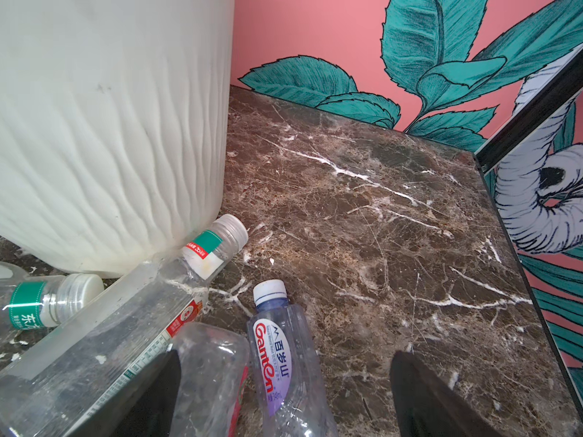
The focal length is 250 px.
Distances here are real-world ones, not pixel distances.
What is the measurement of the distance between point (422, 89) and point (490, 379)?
17.67 inches

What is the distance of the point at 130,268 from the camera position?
9.19 inches

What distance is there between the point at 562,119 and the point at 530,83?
7.7cm

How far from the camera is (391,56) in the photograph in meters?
0.450

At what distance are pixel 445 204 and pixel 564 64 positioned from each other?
0.957 feet

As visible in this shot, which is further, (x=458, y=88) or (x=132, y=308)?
(x=458, y=88)

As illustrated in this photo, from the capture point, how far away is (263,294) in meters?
0.230

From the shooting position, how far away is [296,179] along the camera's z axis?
0.375 meters

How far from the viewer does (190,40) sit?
12.8 centimetres

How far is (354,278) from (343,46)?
383mm

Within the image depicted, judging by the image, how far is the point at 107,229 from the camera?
0.576ft

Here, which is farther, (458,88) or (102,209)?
(458,88)

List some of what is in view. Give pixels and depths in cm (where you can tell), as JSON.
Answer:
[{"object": "purple-labelled bottle", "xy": [277, 348], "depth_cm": 19.2}, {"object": "crumpled clear bottle", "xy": [209, 370]}]

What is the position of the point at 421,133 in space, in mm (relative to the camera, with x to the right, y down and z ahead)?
(279, -170, 546)

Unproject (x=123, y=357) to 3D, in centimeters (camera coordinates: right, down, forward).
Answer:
(-11.8, 9.1, 16.4)

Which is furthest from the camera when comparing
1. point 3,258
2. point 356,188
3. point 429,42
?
point 429,42

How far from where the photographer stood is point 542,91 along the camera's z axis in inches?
17.75

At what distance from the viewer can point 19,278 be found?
7.49 inches
